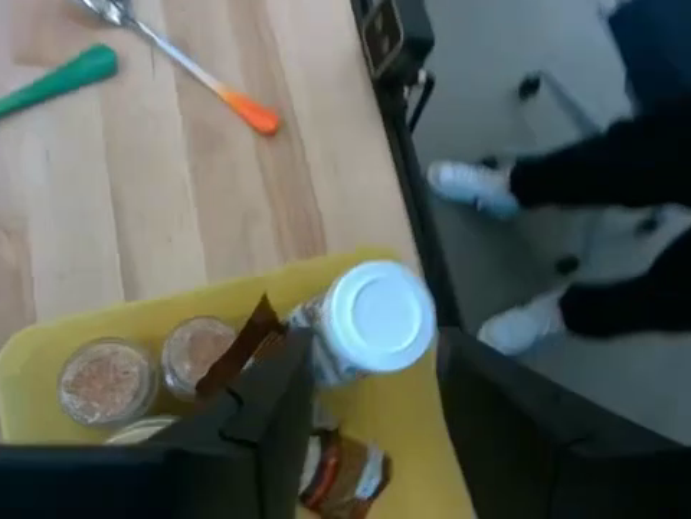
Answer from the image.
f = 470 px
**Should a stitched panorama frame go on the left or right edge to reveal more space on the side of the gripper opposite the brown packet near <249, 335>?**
Right.

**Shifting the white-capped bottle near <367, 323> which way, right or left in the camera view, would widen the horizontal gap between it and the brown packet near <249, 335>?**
Right.

